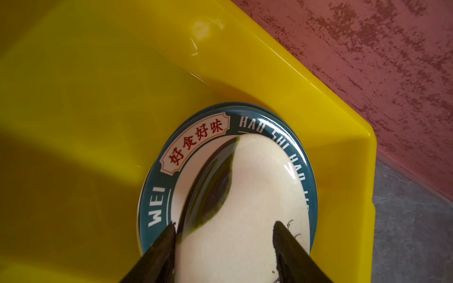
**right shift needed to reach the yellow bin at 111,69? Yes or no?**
no

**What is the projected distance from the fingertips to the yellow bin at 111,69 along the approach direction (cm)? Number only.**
12.1

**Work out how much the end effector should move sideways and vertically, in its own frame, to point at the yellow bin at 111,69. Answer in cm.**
left 11.7, up 7.5

